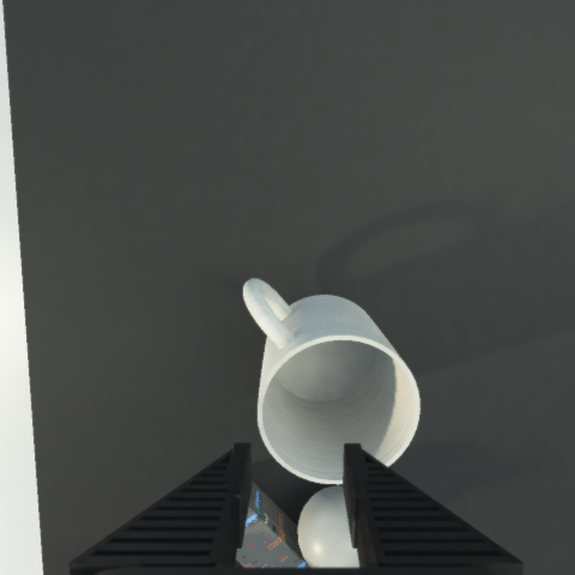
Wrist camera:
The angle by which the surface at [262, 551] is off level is 0°.
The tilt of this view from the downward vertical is 13°.
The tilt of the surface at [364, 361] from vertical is 90°.
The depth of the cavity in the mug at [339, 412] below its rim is 0.081 m.
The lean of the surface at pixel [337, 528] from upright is 42°.
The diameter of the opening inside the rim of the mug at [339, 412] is 0.075 m.
